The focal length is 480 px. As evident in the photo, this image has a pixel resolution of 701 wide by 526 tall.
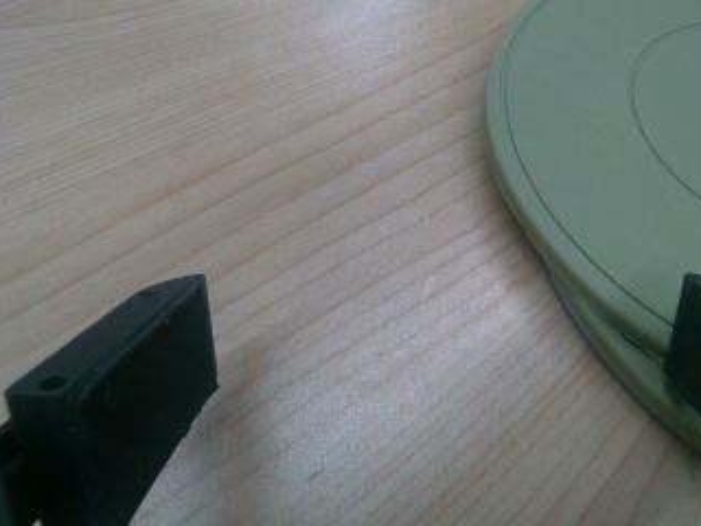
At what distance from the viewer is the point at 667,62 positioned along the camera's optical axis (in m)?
0.126

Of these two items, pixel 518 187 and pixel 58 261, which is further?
pixel 58 261

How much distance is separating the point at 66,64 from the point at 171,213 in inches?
2.95

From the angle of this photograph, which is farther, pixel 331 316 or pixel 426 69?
pixel 426 69

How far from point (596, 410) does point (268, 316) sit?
3.11 inches

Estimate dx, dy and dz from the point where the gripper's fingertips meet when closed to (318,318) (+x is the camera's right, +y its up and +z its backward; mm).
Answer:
(-27, -7, -5)

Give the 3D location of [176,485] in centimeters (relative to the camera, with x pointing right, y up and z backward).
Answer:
(-3.6, -4.6, -10.0)

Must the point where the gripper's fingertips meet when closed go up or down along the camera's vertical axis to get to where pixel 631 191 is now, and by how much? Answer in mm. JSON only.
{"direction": "up", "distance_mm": 22}

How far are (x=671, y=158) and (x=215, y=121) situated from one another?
0.125 metres

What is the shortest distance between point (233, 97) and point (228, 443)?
104mm

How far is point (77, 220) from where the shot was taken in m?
0.132

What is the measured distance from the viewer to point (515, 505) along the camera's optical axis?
0.094 m

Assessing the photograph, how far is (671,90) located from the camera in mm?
120

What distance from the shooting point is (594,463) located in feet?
0.318

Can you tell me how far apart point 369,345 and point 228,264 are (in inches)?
1.65

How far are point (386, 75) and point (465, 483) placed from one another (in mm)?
123

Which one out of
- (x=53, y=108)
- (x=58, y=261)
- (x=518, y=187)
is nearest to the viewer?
(x=518, y=187)

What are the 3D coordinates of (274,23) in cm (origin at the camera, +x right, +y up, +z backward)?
(-2.7, 8.5, -17.0)

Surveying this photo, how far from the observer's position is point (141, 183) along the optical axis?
137mm

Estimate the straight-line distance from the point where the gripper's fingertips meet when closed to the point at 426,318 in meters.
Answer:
0.008

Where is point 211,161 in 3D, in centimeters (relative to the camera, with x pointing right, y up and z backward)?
(-4.0, 2.9, -14.0)

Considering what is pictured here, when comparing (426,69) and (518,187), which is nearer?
(518,187)

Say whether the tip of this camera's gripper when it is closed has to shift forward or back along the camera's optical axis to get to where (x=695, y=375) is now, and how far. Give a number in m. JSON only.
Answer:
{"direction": "back", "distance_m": 0.033}

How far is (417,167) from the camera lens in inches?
5.38

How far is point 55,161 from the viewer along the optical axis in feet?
0.465

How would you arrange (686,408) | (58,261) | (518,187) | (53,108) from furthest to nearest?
(53,108) → (58,261) → (518,187) → (686,408)

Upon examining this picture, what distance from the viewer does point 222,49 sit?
0.163m
